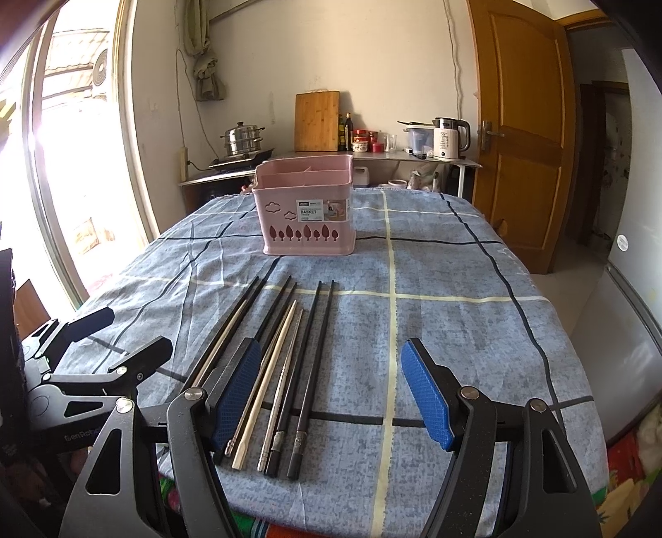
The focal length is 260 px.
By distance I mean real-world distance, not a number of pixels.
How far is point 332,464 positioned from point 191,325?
0.222m

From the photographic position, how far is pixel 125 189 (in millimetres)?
1132

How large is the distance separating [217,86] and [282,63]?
0.541 m

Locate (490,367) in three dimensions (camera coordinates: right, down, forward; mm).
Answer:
(149, 83, 192)

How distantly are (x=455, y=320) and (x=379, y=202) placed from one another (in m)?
0.399

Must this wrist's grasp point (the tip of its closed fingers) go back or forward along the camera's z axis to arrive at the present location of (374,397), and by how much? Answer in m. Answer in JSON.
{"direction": "forward", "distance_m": 0.058}

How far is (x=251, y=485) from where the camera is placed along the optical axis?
128 millimetres

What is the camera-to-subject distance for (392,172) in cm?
163.5

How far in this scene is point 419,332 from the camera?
243mm

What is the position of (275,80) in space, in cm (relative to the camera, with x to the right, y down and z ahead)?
(-38.4, -141.0, 138.6)

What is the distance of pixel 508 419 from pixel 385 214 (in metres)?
0.497

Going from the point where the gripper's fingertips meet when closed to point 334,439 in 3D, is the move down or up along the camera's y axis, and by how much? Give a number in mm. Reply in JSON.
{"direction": "down", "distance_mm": 82}

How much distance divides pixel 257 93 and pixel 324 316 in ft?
6.212

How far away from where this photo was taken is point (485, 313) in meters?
0.251

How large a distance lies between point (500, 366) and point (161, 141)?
182.2cm

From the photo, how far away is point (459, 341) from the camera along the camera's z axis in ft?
0.742

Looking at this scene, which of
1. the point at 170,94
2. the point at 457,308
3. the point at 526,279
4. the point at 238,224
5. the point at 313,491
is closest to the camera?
the point at 313,491

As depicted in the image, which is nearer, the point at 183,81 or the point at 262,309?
the point at 262,309

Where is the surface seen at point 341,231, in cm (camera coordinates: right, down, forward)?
(1.8, -6.9, 37.3)

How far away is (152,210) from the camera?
4.126ft

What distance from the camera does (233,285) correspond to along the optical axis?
13.17 inches

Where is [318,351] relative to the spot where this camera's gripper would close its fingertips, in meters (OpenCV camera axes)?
(-0.011, 0.033, 0.102)

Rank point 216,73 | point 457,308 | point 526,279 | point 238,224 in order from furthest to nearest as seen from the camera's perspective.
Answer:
point 216,73 > point 238,224 > point 526,279 > point 457,308

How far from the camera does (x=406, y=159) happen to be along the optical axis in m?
1.174

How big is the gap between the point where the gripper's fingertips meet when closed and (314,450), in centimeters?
9.2

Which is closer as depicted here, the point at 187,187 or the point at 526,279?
the point at 526,279

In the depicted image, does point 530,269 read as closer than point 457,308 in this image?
No
